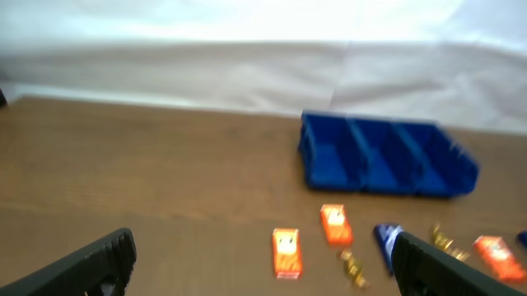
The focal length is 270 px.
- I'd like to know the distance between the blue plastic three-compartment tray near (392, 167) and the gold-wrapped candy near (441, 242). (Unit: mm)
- 170mm
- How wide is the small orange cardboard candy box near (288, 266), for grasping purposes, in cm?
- 3.9cm
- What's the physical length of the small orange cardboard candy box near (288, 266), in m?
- 0.071m
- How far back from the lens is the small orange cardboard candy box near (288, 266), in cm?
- 35.8cm
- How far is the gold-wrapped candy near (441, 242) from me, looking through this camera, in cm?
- 41.3cm
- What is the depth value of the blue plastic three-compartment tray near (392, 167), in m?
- 0.544m
